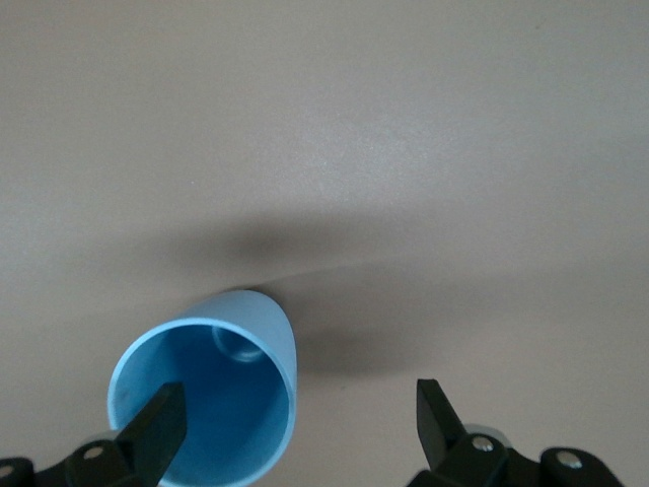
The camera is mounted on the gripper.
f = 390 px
pointing at the cup at (x=202, y=406): required horizontal and vertical move
A rough figure will do.
Go 6 centimeters to the left and 4 centimeters down.
If we only count the gripper's forward direction, how far is the cup at (x=202, y=406) from the fingertips? A rough figure will do.
Still 5 centimeters.
